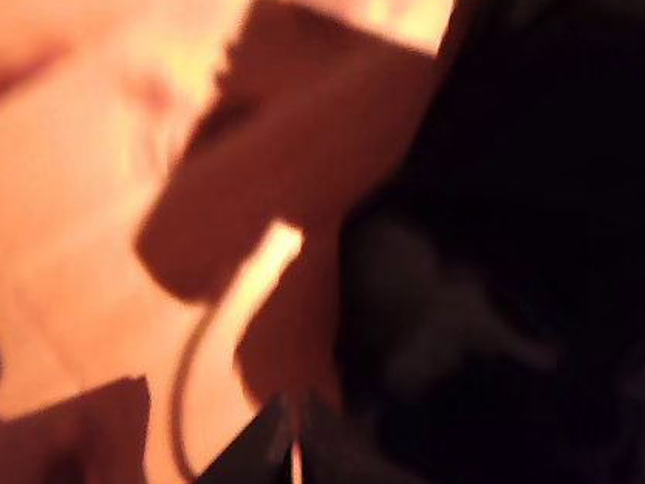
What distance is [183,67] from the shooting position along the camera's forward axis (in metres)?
0.239

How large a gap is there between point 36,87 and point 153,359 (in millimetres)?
99

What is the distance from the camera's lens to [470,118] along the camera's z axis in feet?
0.827

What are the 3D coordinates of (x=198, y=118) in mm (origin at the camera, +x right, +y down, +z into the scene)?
(-42, -43, 239)

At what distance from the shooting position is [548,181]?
256 mm

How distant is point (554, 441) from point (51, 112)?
0.208m

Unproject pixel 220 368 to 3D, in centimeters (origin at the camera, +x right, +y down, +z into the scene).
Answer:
(-3.5, 4.4, 23.9)

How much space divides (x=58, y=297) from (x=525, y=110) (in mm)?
174

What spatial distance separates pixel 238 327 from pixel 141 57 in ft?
0.320

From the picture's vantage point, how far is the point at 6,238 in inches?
8.91

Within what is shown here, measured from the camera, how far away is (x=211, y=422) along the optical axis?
9.38 inches

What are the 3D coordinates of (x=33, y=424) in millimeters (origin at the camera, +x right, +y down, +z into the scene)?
(-96, 61, 227)

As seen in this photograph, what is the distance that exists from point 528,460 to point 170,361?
0.131 meters

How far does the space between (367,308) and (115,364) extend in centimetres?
8.9

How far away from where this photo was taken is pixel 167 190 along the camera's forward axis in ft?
0.777

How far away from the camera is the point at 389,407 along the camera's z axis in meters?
0.243

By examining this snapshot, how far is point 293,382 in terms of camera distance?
24.4 centimetres

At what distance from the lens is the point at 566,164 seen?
0.257 meters
